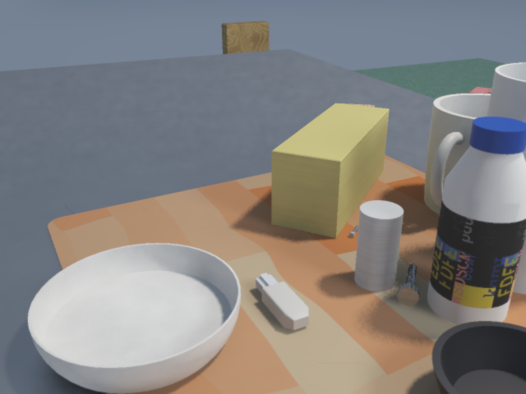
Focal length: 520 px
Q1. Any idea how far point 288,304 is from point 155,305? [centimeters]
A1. 9

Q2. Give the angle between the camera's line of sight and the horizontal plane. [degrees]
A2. 25

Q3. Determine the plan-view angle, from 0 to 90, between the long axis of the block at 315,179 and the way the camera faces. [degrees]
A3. 25

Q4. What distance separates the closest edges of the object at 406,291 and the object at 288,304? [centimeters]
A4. 6

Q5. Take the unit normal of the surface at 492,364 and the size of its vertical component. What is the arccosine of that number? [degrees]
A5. 66

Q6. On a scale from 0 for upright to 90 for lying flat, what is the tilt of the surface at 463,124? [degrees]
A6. 0

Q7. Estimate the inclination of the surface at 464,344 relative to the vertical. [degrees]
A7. 20

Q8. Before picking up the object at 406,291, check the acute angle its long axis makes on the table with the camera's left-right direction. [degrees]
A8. 71

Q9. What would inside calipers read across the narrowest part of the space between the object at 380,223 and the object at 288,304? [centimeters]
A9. 5

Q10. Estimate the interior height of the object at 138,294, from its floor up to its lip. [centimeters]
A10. 2

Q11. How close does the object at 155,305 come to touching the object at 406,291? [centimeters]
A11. 11

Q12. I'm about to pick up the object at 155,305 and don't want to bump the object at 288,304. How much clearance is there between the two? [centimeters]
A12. 2

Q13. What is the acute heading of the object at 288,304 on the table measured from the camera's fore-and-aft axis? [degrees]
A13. 27

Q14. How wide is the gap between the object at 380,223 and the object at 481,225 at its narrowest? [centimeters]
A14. 2

